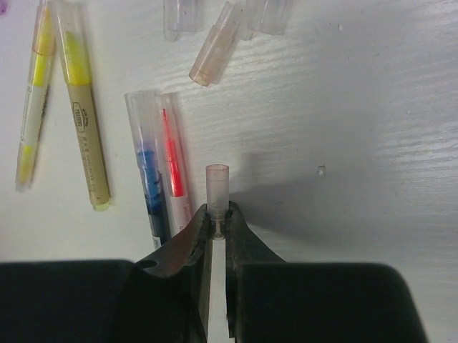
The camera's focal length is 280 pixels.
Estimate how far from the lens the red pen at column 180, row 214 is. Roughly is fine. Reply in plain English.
16 centimetres.
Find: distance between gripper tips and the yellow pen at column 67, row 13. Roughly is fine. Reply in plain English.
Looks like 13 centimetres.
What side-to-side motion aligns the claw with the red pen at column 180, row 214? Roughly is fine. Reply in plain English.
Roughly 2 centimetres to the left.
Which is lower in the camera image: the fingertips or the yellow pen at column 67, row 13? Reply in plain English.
The fingertips are lower in the camera image.
